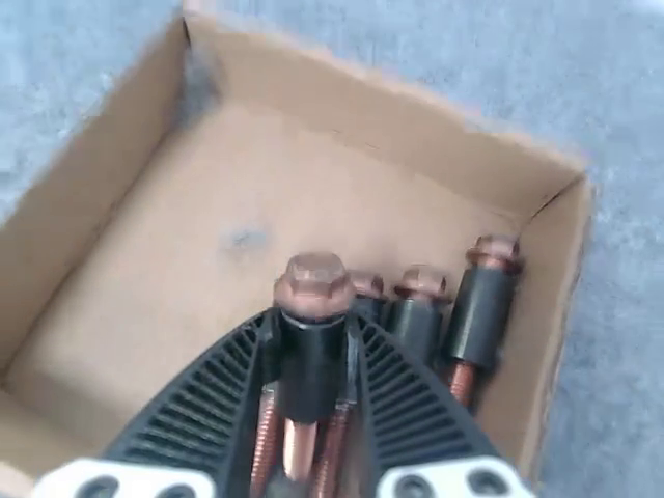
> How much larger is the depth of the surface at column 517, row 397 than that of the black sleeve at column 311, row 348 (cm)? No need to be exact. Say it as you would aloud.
Two centimetres
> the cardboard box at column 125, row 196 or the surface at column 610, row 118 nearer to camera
The cardboard box at column 125, row 196
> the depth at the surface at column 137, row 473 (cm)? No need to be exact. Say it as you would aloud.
Seven centimetres
